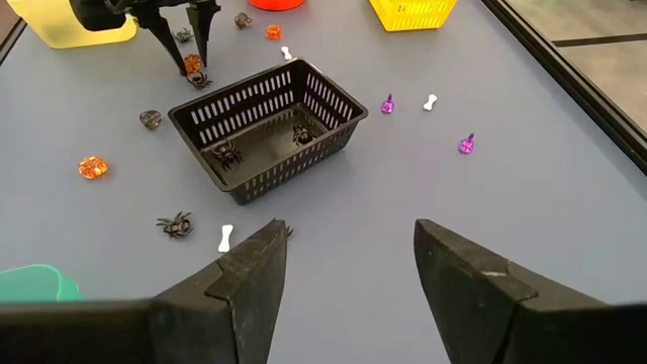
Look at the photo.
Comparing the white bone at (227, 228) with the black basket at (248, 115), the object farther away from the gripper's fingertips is the black basket.
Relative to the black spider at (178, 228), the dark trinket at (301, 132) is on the right in the image.
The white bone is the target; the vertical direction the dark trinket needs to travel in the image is down.
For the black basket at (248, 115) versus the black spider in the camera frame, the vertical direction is up.
